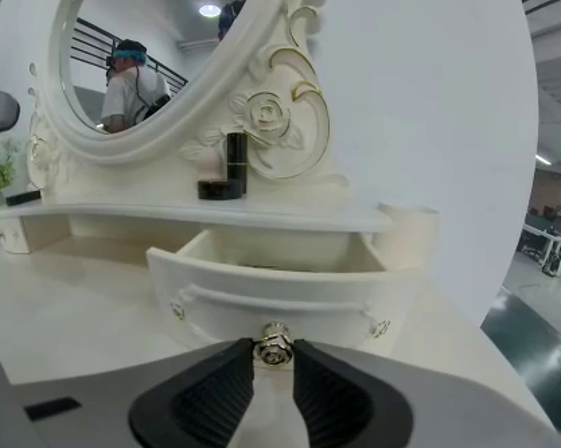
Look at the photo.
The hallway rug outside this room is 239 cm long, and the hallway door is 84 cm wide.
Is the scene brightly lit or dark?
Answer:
The scene is brightly lit, with pale surfaces showing clearly.
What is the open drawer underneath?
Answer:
The open drawer is under the raised white shelf of the vanity.
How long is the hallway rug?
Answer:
239 cm
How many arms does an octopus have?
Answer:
An octopus has eight arms.
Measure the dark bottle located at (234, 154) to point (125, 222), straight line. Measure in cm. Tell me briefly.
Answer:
Close to 23.6 centimeters.
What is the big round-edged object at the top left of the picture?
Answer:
It is a mirror in an ornate cream-coloured frame.
